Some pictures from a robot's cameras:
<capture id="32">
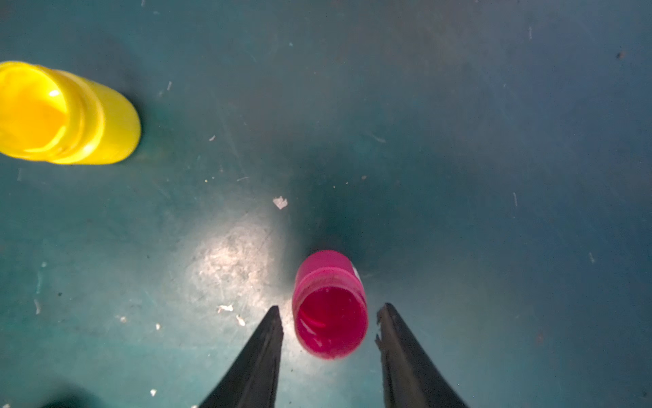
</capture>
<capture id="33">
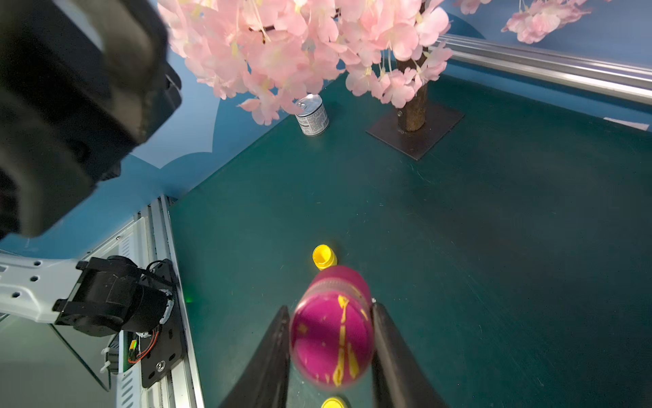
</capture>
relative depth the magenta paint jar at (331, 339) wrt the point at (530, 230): -23.7 centimeters
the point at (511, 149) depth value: 39.7 centimeters
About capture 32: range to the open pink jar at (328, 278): 9.1 centimeters
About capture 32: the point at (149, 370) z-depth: 11.9 centimeters
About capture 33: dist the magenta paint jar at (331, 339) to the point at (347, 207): 35.1 centimeters
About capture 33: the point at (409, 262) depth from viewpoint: 34.2 centimeters
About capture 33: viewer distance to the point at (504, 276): 29.7 centimeters
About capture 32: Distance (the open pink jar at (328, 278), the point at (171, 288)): 8.5 centimeters
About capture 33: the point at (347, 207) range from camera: 42.9 centimeters
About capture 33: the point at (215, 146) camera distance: 62.2 centimeters
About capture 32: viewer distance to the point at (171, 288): 11.7 centimeters
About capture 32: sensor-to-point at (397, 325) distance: 8.1 centimeters
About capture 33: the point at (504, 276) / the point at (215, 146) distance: 66.1 centimeters
